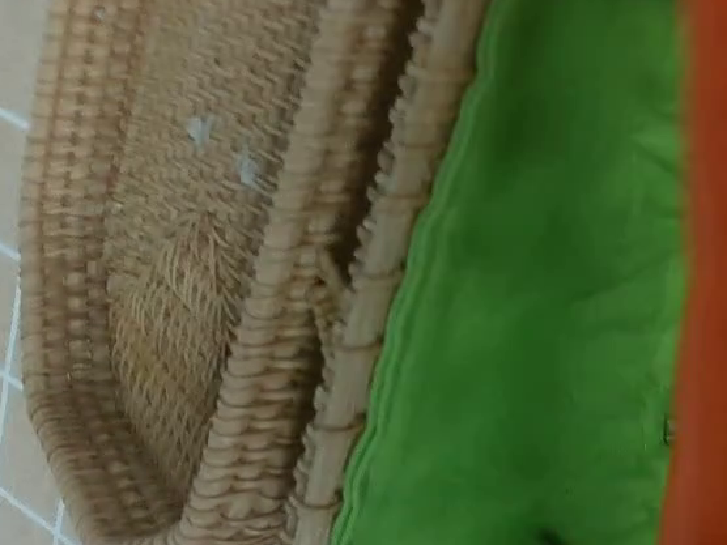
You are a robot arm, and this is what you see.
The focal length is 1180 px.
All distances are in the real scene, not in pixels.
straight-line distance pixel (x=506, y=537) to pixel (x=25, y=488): 0.296 m
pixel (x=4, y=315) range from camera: 0.460 m
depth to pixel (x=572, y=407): 0.209 m
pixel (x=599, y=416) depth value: 0.208 m
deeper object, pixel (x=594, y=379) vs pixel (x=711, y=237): Pixel (x=594, y=379)
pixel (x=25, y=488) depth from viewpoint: 0.461 m
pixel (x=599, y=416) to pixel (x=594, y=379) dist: 0.007 m
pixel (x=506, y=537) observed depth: 0.214 m
